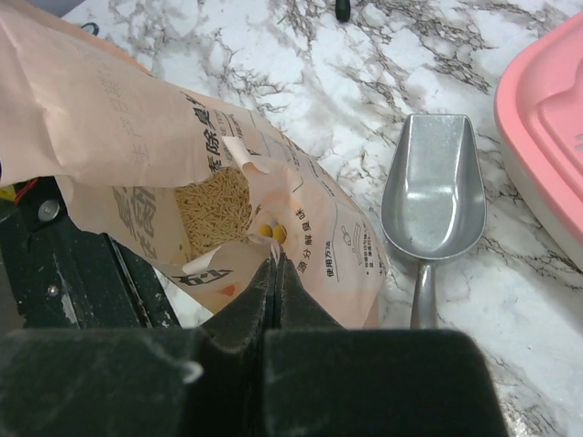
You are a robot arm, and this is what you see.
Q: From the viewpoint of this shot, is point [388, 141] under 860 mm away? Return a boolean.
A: True
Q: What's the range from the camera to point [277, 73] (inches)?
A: 16.7 in
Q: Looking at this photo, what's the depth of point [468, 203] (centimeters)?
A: 30.9 cm
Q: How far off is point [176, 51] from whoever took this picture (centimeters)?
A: 48.3 cm
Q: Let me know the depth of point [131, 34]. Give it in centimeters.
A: 52.1 cm
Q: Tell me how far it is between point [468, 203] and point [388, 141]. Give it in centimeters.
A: 9.9 cm
